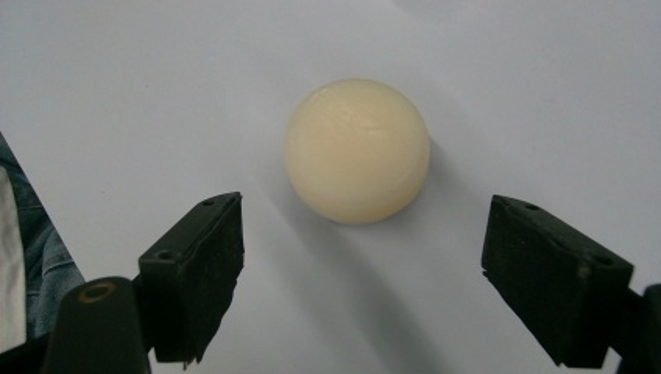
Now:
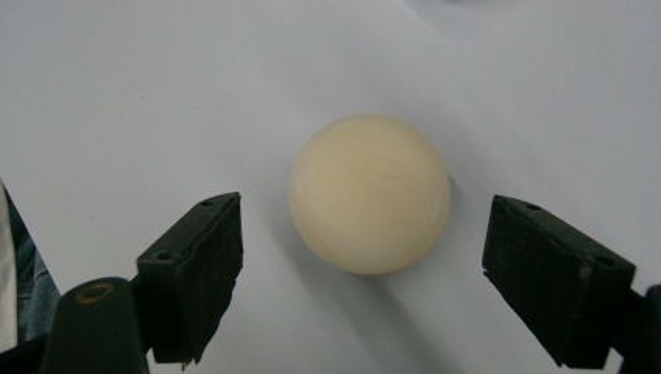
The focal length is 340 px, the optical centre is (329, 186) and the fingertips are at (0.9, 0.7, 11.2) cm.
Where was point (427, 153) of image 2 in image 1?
[407, 108]
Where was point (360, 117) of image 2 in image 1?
[345, 82]
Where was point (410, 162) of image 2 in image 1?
[392, 115]
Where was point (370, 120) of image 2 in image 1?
[354, 83]
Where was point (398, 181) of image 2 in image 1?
[381, 131]
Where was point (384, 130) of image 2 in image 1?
[367, 89]
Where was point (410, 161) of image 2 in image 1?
[392, 114]
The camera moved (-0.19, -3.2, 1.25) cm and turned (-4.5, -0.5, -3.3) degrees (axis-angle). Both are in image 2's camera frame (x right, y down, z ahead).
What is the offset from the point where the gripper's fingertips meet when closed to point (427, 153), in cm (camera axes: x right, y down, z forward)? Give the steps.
Match in image 1: (407, 108)
Lens distortion: small
With the camera's turn undone = (407, 108) rotated by (4.5, 0.5, 3.3) degrees = (417, 84)
Parallax in y = 84 - 153 = -69 px
Pixels from centre = 84 - 186 = -102 px
Depth = (focal length × move down - pixels from centre × move ahead) / parallax = (340 × (-3.2) - (-102) × 1.25) / (-69) = (-1088 - (-127.5)) / (-69) = -960.5 / (-69) = 13.9 cm
Right of the camera = (x - centre x) × depth / focal length = (427 - 329) × 13.9 / 340 = 4.0 cm
Down from the camera = (y - centre y) × depth / focal length = (153 - 186) × 13.9 / 340 = -1.3 cm
From the fingertips = (right, down, depth) - fingertips = (4.0, -1.3, 13.9) - (0.9, 0.7, 11.2) = (3.1, -2.0, 2.7) cm
Between the fingers? no
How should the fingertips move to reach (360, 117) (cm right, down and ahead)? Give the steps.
Match in image 1: (345, 82)
Lens distortion: small
With the camera's turn undone = (345, 82) rotated by (4.5, 0.5, 3.3) degrees = (355, 53)
Parallax in y = 53 - 117 = -64 px
Pixels from centre = 53 - 186 = -133 px
Depth = (focal length × move down - pixels from centre × move ahead) / parallax = (340 × (-3.2) - (-133) × 1.25) / (-64) = (-1088 - (-166.25)) / (-64) = -921.75 / (-64) = 14.4 cm
Right of the camera = (x - centre x) × depth / focal length = (360 - 329) × 14.4 / 340 = 1.3 cm
Down from the camera = (y - centre y) × depth / focal length = (117 - 186) × 14.4 / 340 = -2.9 cm
From the fingertips = (right, down, depth) - fingertips = (1.3, -2.9, 14.4) - (0.9, 0.7, 11.2) = (0.4, -3.6, 3.2) cm
Between the fingers? no
